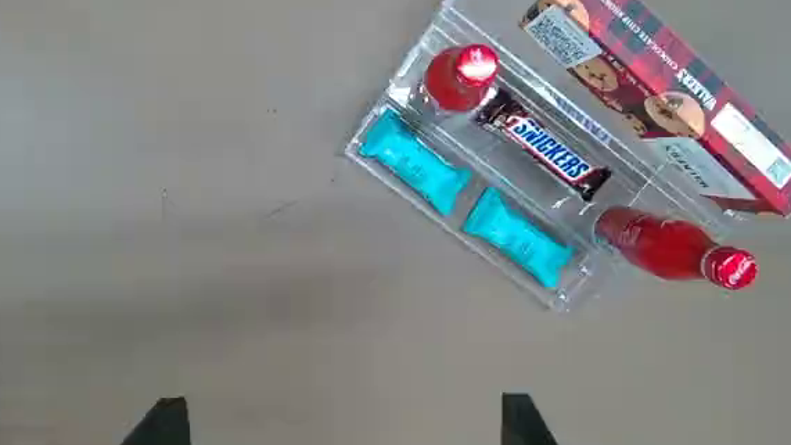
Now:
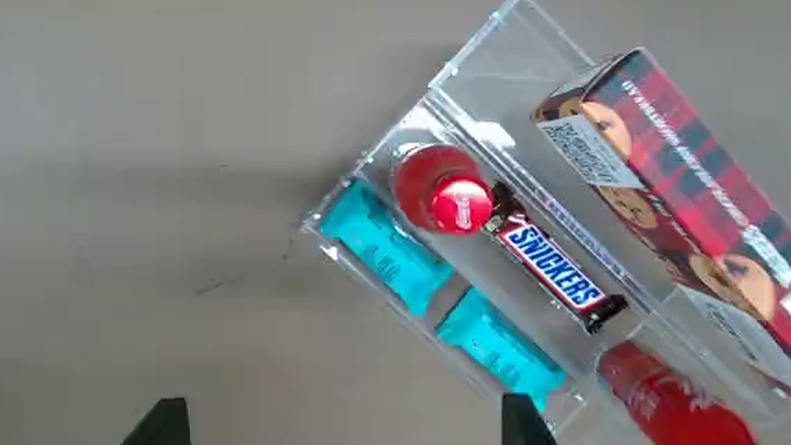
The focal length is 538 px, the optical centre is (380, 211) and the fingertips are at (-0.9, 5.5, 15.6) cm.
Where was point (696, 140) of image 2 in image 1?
[635, 12]
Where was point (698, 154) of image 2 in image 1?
[638, 22]
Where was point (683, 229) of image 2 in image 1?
[634, 77]
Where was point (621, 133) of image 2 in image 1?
[581, 12]
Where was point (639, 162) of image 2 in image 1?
[597, 32]
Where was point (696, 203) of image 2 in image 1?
[640, 56]
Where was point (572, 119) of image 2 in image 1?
[548, 11]
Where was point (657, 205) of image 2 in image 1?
[614, 64]
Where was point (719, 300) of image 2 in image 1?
[671, 136]
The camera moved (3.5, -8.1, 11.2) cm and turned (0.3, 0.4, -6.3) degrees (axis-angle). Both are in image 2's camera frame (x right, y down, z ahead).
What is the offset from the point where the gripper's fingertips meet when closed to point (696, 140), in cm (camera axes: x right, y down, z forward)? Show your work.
In image 1: (635, 12)
Lens distortion: small
Corrected for the turn = (635, 12) rotated by (-0.3, -0.4, 6.3) degrees = (650, 45)
Parallax in y = 45 − 140 = -95 px
Pixels from centre = 45 − 211 = -166 px
Depth = (focal length × move down − pixels from centre × move ahead) ÷ parallax = (538 × (-8.1) − (-166) × 11.2) ÷ (-95) = (-4357.8 − (-1859.2)) ÷ (-95) = -2498.6 ÷ (-95) = 26.3 cm
Right of the camera ≈ 15.6 cm
Down from the camera ≈ -3.5 cm
From the fingertips = (right, down, depth) − fingertips = (15.6, -3.5, 26.3) − (-0.9, 5.5, 15.6) = (16.5, -9.0, 10.7) cm
Between the fingers? no
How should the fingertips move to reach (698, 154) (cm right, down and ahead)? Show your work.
In image 1: (638, 22)
Lens distortion: small
Corrected for the turn = (638, 22) rotated by (-0.3, -0.4, 6.3) degrees = (652, 55)
Parallax in y = 55 − 154 = -99 px
Pixels from centre = 55 − 211 = -156 px
Depth = (focal length × move down − pixels from centre × move ahead) ÷ parallax = (538 × (-8.1) − (-156) × 11.2) ÷ (-99) = (-4357.8 − (-1747.2)) ÷ (-99) = -2610.6 ÷ (-99) = 26.4 cm
Right of the camera ≈ 15.8 cm
Down from the camera ≈ -2.8 cm
From the fingertips = (right, down, depth) − fingertips = (15.8, -2.8, 26.4) − (-0.9, 5.5, 15.6) = (16.7, -8.3, 10.8) cm
Between the fingers? no
